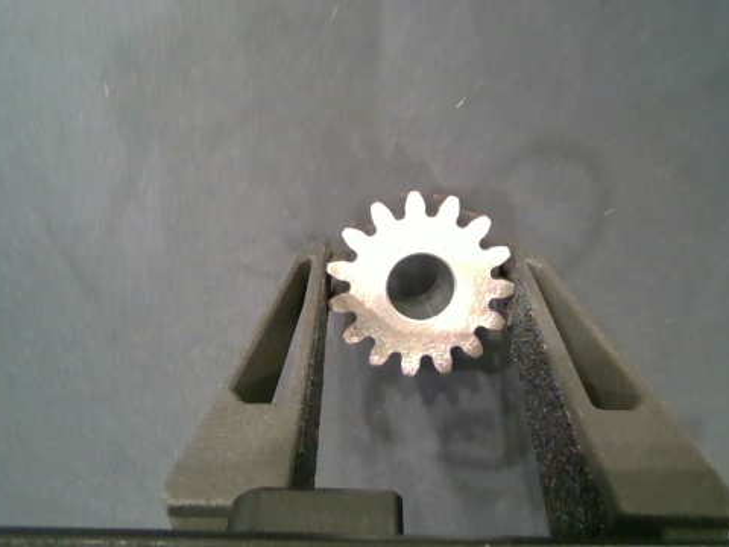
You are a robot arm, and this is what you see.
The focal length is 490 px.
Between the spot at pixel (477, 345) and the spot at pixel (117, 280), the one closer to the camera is the spot at pixel (477, 345).
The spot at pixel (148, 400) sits 16.1 centimeters from the camera.
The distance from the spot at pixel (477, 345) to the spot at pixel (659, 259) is 7.3 centimeters.
